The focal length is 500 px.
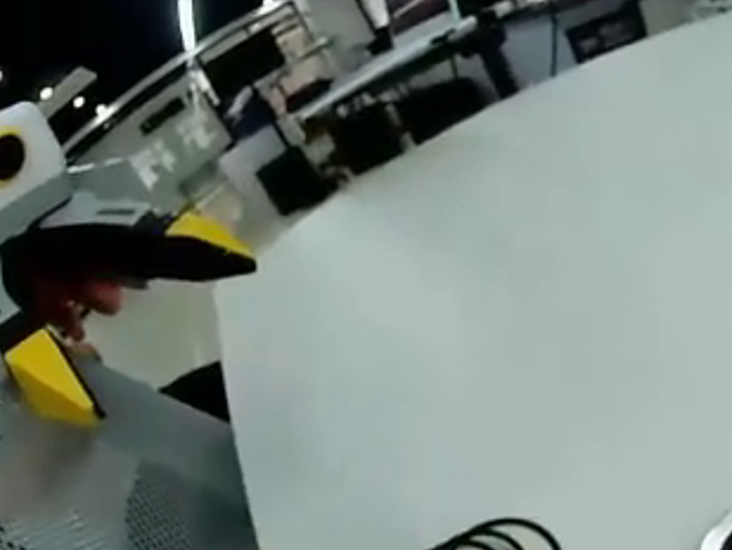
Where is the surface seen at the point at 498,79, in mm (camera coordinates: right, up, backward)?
(196, 320, -743)

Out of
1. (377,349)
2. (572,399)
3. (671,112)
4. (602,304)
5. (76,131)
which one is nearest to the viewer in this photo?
(572,399)

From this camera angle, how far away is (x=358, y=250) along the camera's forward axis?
1.316ft

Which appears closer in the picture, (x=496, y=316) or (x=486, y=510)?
(x=486, y=510)

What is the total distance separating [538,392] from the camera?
0.597 feet

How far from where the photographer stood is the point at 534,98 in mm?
565

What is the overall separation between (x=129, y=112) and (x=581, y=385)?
19.055ft

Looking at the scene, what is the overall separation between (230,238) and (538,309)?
5.78 inches

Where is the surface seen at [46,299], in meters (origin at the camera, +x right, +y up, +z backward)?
(-0.187, -0.005, -0.250)

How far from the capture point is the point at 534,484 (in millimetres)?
149

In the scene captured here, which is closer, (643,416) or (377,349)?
(643,416)

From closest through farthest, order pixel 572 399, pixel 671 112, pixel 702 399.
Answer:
1. pixel 702 399
2. pixel 572 399
3. pixel 671 112

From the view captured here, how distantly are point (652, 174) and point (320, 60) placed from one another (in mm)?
4461

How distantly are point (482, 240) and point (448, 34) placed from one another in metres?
0.401

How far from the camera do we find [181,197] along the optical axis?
524.5 centimetres

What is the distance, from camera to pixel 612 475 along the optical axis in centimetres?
13.5

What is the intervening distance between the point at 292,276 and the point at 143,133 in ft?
17.821

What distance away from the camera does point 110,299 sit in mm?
255

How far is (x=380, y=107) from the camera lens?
304.7 centimetres

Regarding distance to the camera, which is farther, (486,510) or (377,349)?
(377,349)

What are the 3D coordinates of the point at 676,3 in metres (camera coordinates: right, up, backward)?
(1.250, 1.280, -1.669)

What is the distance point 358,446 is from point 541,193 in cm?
21.6

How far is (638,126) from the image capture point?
35.4 cm
